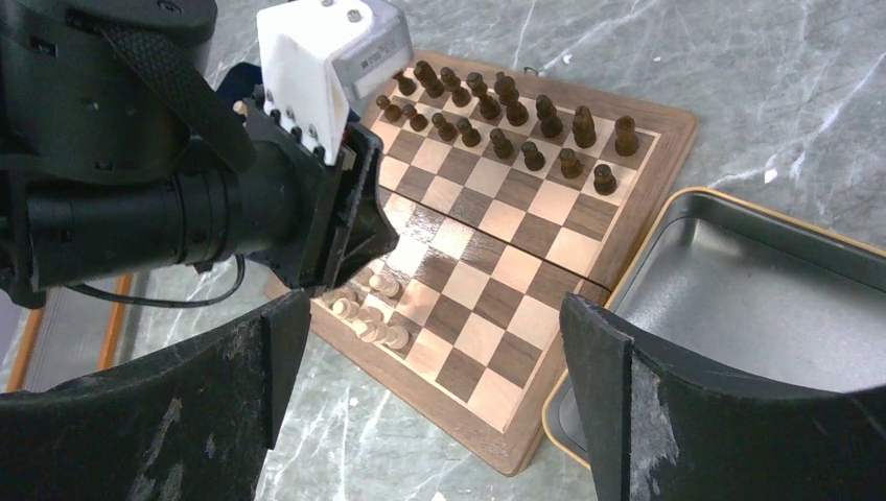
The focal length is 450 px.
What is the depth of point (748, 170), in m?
0.322
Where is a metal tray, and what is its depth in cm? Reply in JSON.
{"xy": [737, 271], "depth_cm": 30.1}
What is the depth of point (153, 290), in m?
0.542
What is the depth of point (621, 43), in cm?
39.4
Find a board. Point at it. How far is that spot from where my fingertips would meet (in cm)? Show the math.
Where the fingertips would meet: at (433, 305), depth ≈ 14.9 cm
Board: at (515, 239), depth ≈ 34.9 cm
Ahead = object depth − fingertip depth = 34.9 − 14.9 = 20.0 cm
Right of the fingertips ≈ 5.5 cm
Down from the fingertips ≈ -2.6 cm
Total distance = √(ahead² + right² + down²) = √(20.0² + 5.5² + (-2.6)²) = 20.9 cm
